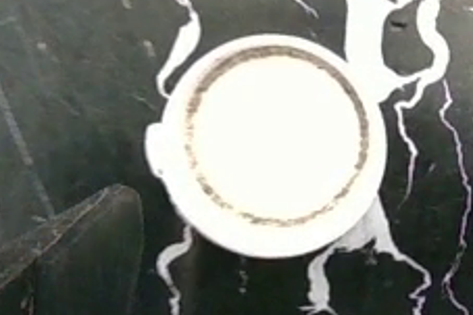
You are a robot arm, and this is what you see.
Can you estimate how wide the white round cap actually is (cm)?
4.0cm

